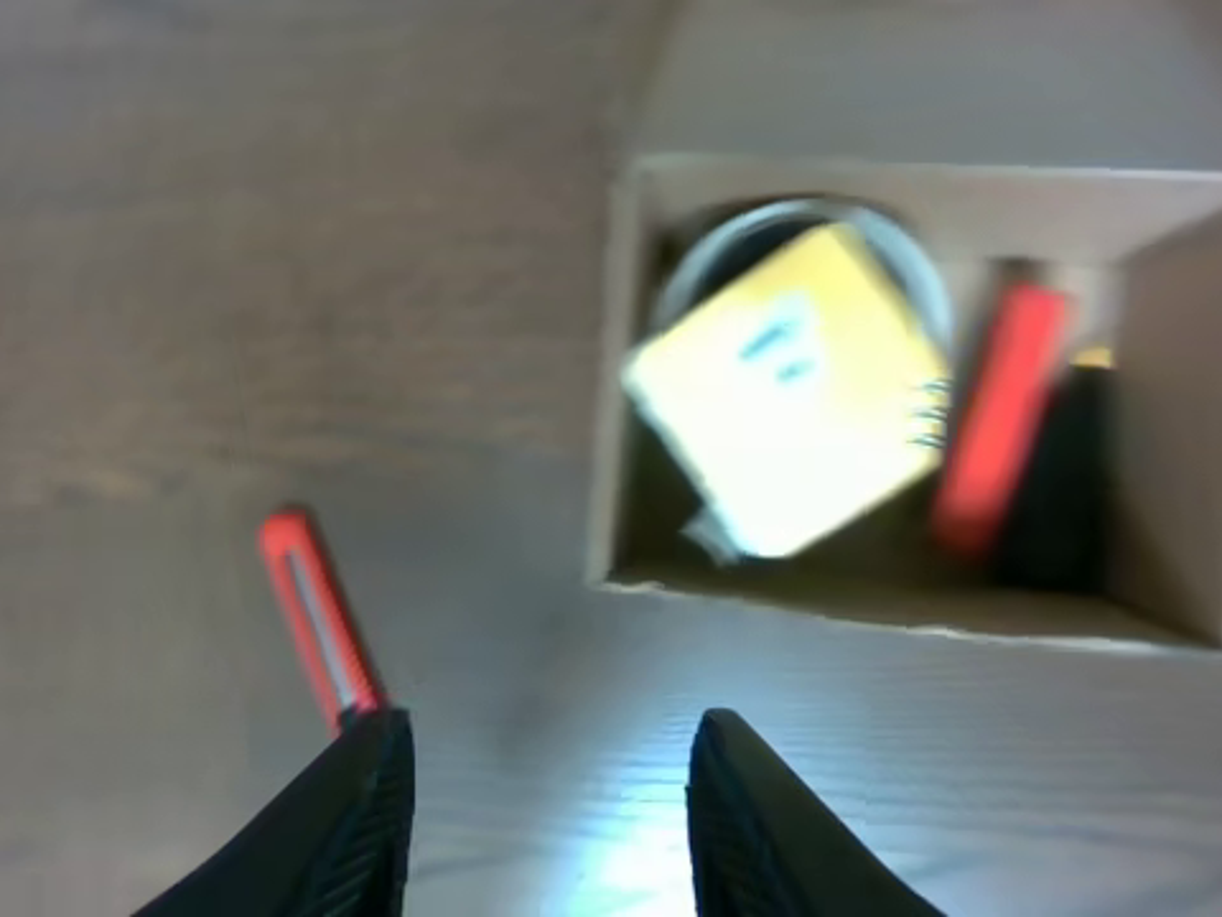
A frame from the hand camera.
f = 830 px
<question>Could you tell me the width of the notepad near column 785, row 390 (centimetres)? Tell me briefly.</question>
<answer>Somewhere near 8.1cm.</answer>
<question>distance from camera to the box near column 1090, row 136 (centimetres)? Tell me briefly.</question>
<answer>23.7cm.</answer>
